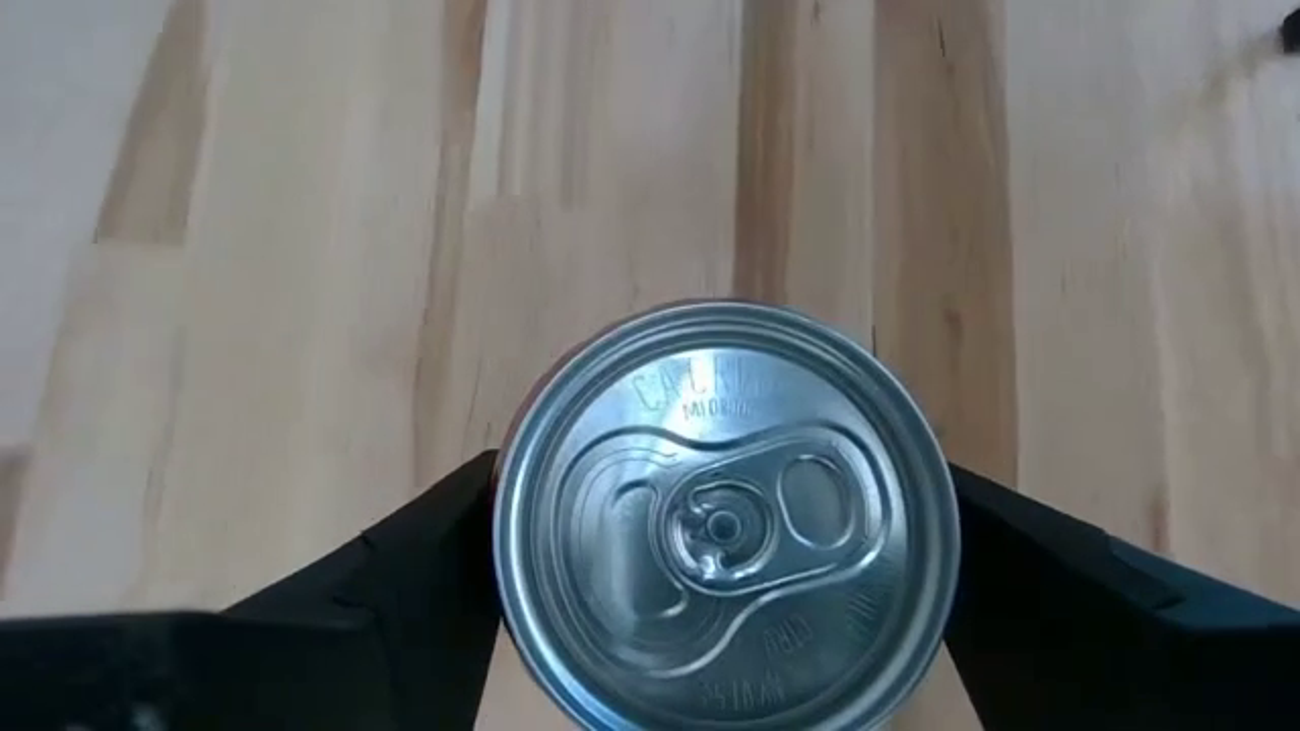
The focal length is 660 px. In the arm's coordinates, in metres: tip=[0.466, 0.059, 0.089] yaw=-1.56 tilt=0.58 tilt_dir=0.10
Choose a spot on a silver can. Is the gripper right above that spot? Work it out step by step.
Silver can: pixel (728, 539)
Going straight down, the gripper lands at: (724, 477)
Gap right in the picture ≈ 0.000 m
Gap up in the picture ≈ -0.009 m
Picture right, in the arm's axes = (cos(yaw), sin(yaw)) = (cos(-1.56), sin(-1.56)) = (0.011, -1.000)
Picture up, in the arm's axes = (-sin(yaw), cos(yaw)) = (1.000, 0.011)
Move = gap right · picture right + gap up · picture up = 0.000 · (0.011, -1.000) + (-0.009) · (1.000, 0.011) = (-0.009, 0.000) m
New position = tip + move = (0.466, 0.059) + (-0.009, 0.000) = (0.457, 0.059) m
Distance to move = √((-0.009)² + 0.000²) = 0.009 m
Lined up (within 0.02 m)? 0.009 < 0.02, so yes
